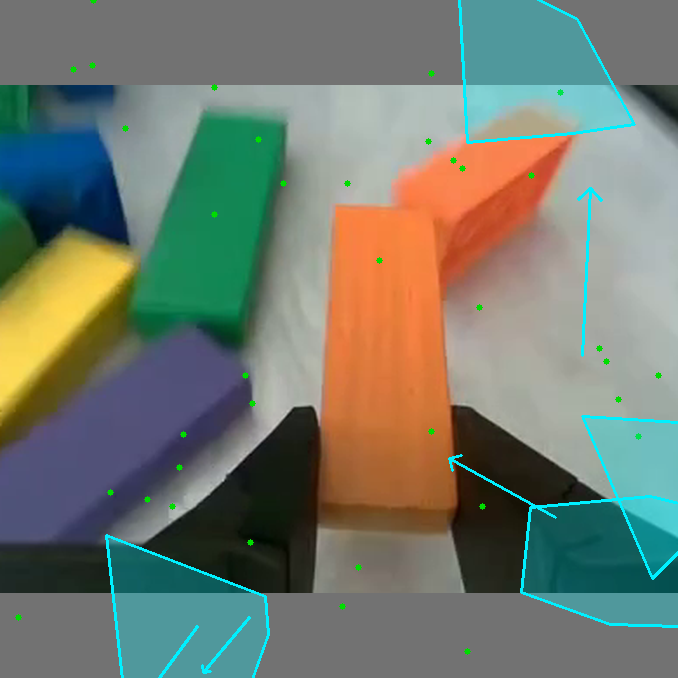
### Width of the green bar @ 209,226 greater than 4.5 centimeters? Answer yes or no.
No.

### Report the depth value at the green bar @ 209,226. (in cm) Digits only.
16.2

